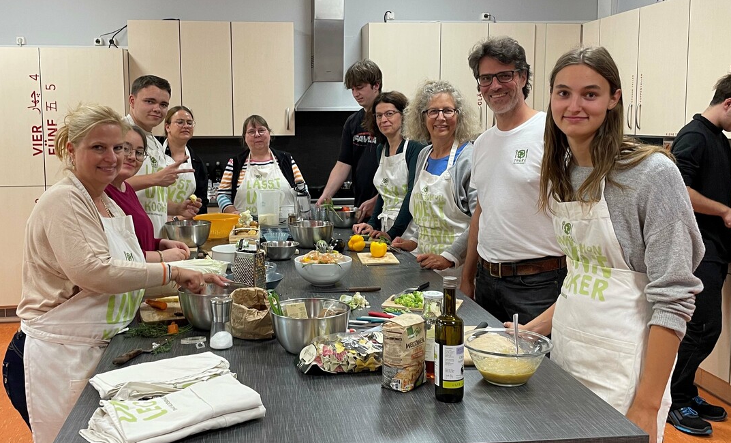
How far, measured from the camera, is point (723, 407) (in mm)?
3833

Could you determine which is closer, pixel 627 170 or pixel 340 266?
pixel 627 170

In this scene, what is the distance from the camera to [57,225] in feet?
6.33

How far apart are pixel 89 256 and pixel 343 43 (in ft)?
14.3

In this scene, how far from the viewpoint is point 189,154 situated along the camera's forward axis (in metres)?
4.72

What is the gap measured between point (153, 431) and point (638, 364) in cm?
111

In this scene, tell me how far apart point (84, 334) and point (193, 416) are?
0.84 m

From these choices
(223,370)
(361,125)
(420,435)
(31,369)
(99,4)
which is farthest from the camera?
(99,4)

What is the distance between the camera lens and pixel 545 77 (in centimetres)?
581

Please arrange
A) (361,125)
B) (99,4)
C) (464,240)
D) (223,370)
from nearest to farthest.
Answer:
(223,370)
(464,240)
(361,125)
(99,4)

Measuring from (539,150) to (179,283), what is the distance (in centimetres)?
133

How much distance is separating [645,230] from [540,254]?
0.94 metres

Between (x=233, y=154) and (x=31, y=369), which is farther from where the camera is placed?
(x=233, y=154)

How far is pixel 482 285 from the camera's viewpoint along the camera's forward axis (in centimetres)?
278

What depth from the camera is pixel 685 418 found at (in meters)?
3.57

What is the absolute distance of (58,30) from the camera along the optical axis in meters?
5.87

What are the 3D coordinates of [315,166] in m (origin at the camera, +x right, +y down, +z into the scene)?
(-0.44, -0.48, 6.28)

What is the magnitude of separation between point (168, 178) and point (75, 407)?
2.05 m

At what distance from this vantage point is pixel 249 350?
1.84 m

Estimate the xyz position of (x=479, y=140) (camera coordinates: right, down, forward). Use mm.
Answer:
(455, -326, 2871)

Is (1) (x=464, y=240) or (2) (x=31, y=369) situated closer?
(2) (x=31, y=369)

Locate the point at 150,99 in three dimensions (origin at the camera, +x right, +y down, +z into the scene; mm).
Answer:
(-1151, -656, 3857)

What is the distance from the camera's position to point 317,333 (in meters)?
1.79
